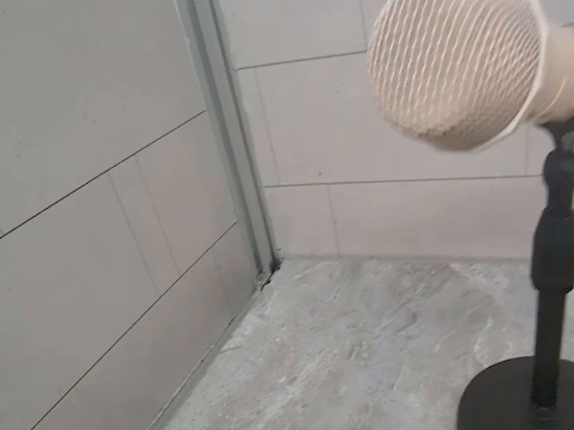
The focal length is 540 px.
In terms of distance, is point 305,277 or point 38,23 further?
point 305,277

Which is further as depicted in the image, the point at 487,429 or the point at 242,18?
the point at 242,18

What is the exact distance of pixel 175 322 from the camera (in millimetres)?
524

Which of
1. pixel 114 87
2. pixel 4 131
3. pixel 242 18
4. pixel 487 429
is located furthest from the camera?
pixel 242 18

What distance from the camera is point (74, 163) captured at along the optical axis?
1.433 feet

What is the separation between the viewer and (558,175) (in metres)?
0.268

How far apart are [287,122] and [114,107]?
201 millimetres

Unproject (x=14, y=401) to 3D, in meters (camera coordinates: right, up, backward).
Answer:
(-0.191, -0.125, -0.383)

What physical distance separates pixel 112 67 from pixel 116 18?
0.036m

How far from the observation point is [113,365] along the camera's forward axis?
0.456 metres

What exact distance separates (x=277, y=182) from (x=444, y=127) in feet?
1.489

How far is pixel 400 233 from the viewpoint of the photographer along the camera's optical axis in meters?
0.601

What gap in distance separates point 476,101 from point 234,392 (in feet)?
1.093

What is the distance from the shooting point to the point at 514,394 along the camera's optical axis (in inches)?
13.76

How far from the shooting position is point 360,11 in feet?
1.809

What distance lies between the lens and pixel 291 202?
0.649m

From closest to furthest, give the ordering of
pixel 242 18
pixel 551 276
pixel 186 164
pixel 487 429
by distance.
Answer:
pixel 551 276
pixel 487 429
pixel 186 164
pixel 242 18

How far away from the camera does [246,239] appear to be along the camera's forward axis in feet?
2.107

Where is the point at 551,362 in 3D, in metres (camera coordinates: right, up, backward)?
(0.166, -0.086, -0.314)

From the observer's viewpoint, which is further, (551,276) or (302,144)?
(302,144)

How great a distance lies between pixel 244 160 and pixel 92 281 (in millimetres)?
238

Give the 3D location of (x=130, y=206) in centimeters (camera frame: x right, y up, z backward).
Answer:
(-13.3, 0.2, -48.5)

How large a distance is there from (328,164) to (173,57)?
0.184 m
